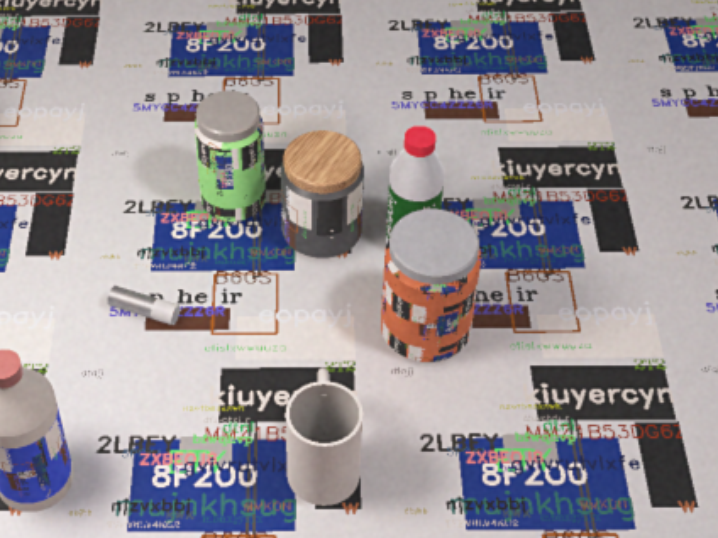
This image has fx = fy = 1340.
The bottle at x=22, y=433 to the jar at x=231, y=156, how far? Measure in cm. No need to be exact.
37 cm
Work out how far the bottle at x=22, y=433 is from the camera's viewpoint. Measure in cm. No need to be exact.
109 cm
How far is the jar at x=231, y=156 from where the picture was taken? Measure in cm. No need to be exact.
133 cm
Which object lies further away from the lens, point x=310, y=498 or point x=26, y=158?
Point x=26, y=158
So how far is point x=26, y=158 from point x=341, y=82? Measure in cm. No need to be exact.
37 cm
